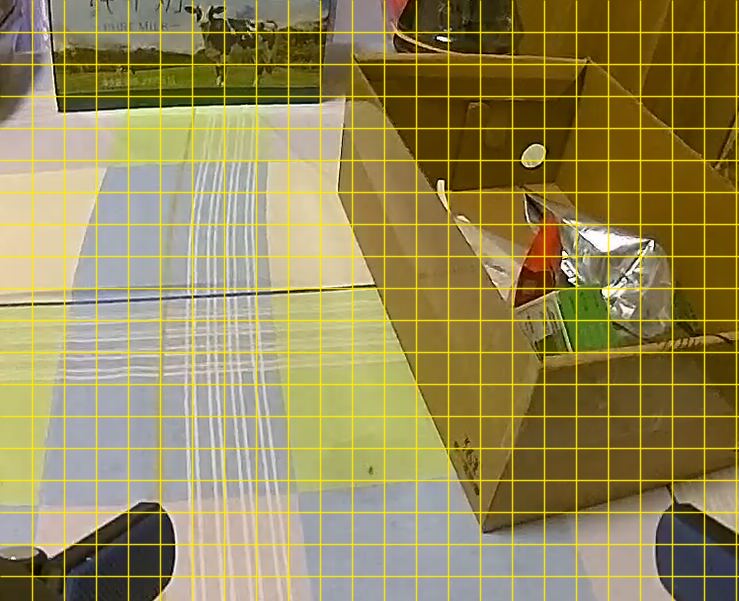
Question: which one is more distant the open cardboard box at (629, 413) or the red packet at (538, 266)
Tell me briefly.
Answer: My answer is the red packet.

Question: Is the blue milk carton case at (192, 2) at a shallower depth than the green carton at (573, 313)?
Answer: no

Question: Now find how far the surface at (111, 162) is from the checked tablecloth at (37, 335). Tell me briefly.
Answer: Roughly 22.2 cm.

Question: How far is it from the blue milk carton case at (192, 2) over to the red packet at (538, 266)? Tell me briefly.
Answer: My estimate is 42.6 cm.

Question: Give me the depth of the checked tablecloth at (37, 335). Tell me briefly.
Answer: 46.7 cm or so.

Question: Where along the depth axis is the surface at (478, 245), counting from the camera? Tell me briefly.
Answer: Looks like 54.4 cm.

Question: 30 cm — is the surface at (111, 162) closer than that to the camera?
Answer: no

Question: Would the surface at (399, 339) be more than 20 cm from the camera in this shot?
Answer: yes

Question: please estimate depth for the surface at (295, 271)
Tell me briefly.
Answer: The surface at (295, 271) sits about 54.6 cm away.

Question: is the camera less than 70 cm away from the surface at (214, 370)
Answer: yes

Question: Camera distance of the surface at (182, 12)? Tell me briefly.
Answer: About 65.2 cm.

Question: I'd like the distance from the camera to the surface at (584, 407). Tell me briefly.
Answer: Roughly 33.0 cm.

